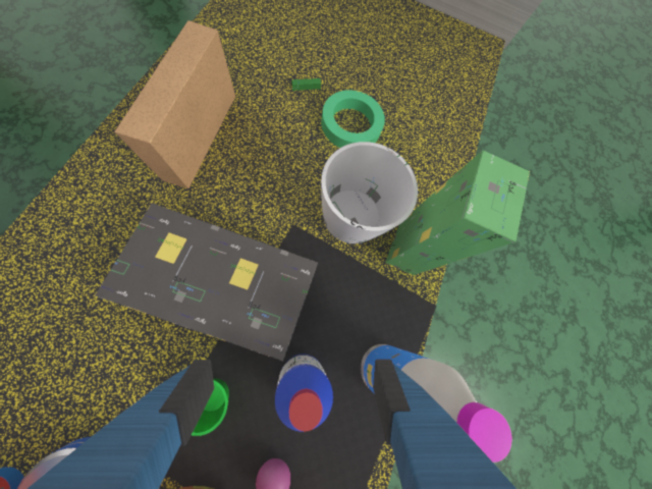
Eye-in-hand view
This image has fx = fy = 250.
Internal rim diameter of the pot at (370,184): 0.12 m
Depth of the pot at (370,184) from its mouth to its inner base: 0.10 m
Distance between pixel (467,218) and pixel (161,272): 0.34 m
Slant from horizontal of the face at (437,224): 90°
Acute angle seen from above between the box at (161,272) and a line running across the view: 19°
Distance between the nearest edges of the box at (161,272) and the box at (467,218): 0.12 m
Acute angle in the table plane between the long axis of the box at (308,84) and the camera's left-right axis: 12°
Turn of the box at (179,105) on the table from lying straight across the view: 74°
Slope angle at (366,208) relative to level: 0°
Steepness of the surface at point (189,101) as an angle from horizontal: 90°
